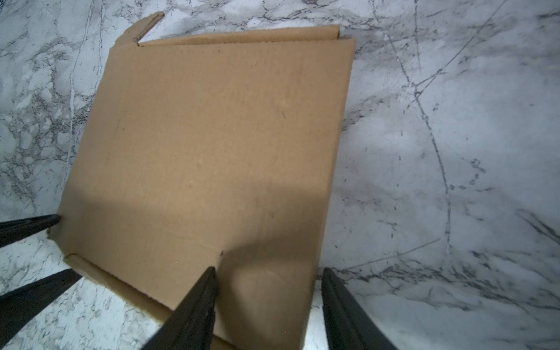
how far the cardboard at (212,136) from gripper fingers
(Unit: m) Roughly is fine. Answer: Approximately 0.08m.
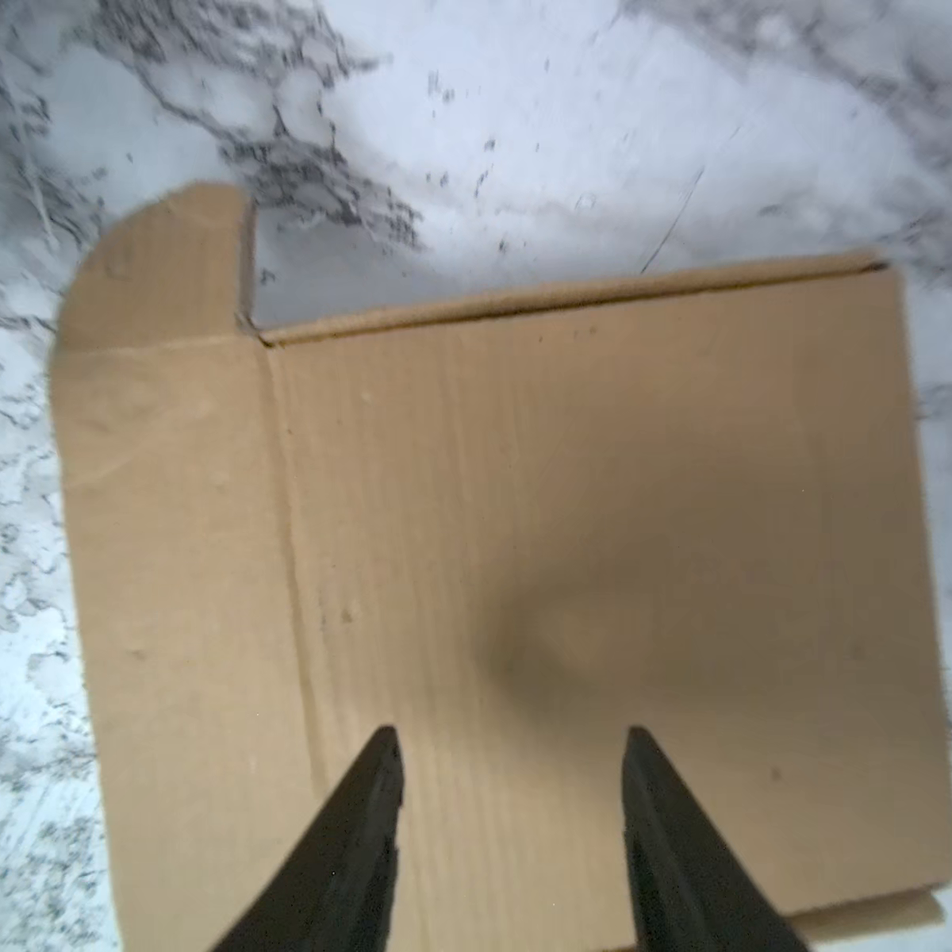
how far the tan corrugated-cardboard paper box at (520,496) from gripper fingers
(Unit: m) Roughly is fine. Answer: Approximately 0.05m.
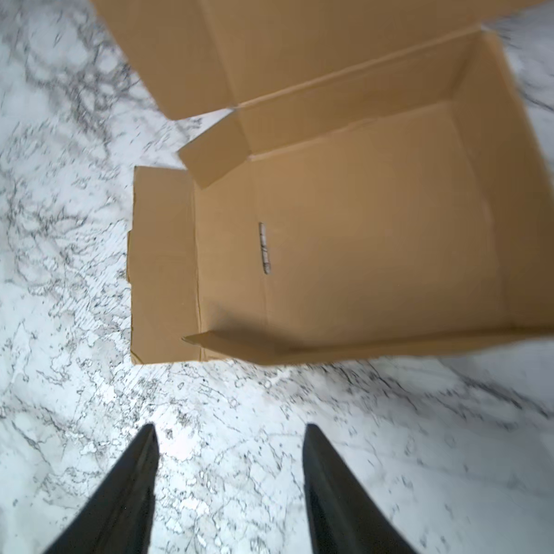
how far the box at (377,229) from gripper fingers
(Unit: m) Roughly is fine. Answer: Approximately 0.18m.
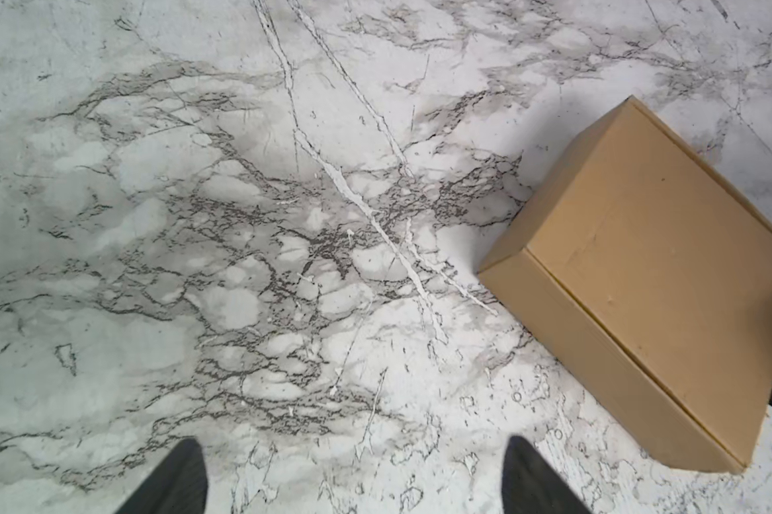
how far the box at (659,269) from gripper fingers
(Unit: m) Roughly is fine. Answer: Approximately 0.23m.
